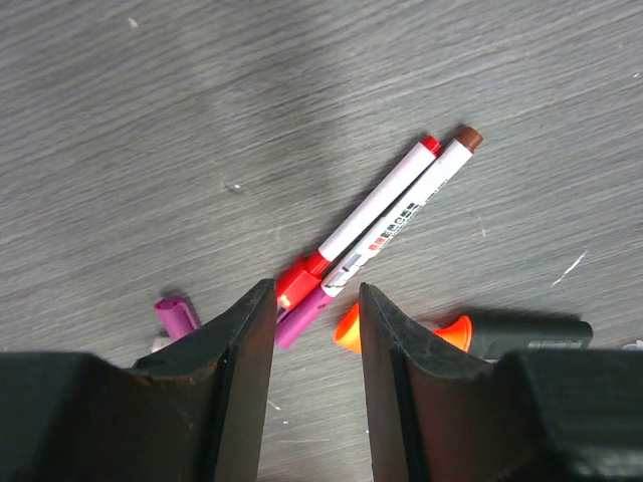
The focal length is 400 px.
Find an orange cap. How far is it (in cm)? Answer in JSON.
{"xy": [347, 333], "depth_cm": 20.2}
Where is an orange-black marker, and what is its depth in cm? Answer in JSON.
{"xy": [485, 333], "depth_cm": 20.6}
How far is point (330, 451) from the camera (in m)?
0.270
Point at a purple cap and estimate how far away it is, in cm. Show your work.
Position in the image: (173, 310)
Endpoints: (163, 323), (189, 308)
Apparent size = √((189 − 163)² + (323 − 308)²) = 30 px
True size ≈ 1.5 cm
Distance = focal length × true size ÷ apparent size = 400 × 1.5 ÷ 30 = 20.0 cm
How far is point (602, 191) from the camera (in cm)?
18.6
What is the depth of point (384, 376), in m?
0.088
